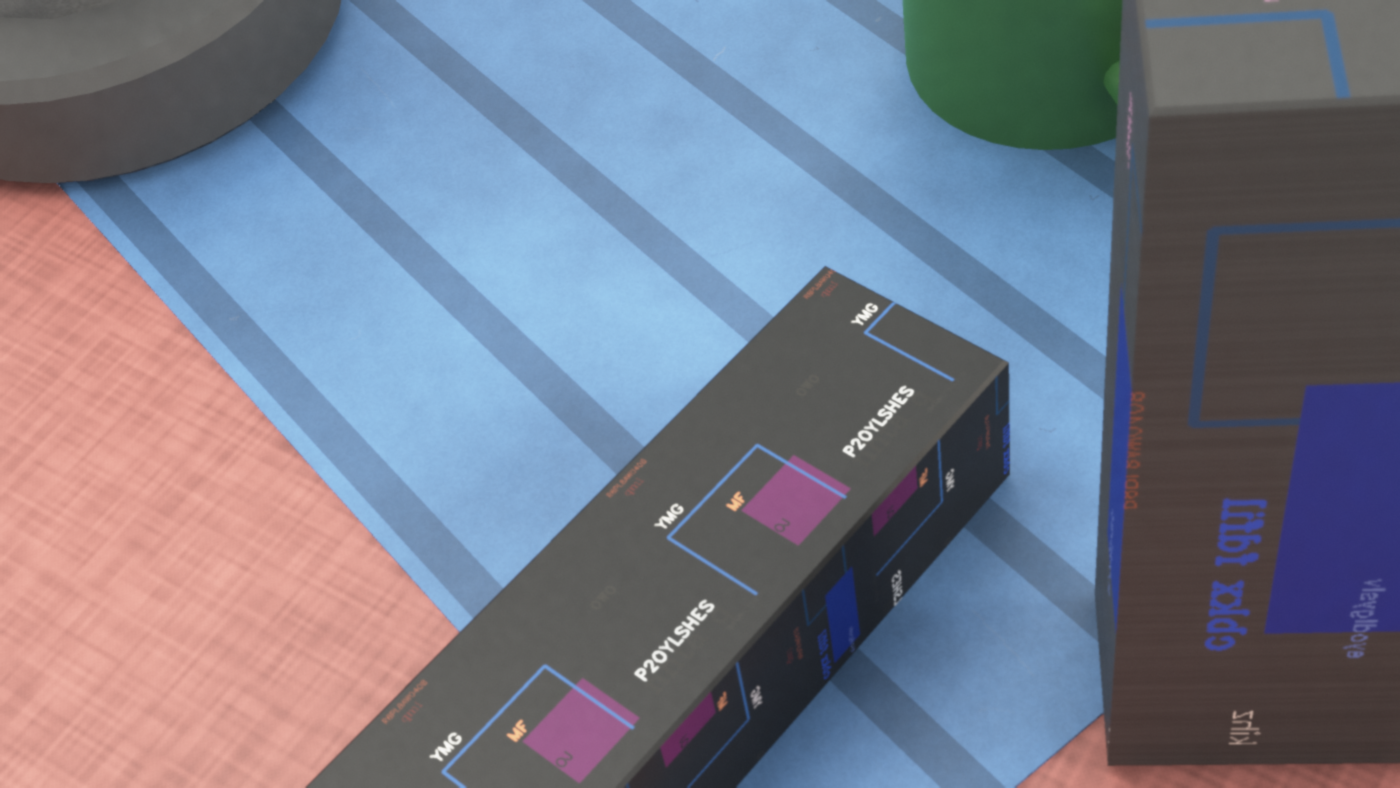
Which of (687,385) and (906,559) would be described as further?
(687,385)

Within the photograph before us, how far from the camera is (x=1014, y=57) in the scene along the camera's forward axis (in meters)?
0.464

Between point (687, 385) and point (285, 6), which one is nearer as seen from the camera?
point (687, 385)

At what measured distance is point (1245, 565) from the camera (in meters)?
0.328

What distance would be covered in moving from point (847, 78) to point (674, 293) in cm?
7.9

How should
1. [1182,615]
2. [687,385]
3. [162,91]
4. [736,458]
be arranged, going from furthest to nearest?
[162,91], [687,385], [736,458], [1182,615]

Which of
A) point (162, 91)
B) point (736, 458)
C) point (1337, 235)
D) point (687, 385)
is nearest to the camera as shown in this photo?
point (1337, 235)

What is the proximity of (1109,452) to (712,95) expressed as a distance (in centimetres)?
19.6

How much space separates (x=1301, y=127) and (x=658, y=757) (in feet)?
0.533

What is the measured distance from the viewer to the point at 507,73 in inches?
20.69

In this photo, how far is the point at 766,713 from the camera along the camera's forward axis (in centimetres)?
38.4

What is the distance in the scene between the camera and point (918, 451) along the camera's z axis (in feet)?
1.267

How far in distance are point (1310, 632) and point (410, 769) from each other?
156 mm

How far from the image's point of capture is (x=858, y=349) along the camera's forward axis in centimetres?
40.4

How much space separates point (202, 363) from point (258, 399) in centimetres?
2.0

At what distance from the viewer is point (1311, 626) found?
341 millimetres

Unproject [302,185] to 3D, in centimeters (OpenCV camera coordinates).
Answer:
(-9.9, -5.2, 50.9)

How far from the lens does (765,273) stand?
1.546 feet

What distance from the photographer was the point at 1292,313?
0.280 metres

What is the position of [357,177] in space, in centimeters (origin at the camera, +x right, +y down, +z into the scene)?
(-8.5, -5.4, 50.8)

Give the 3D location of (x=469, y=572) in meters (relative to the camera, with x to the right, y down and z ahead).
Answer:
(-0.048, 0.037, 0.429)

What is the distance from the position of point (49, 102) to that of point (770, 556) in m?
0.230
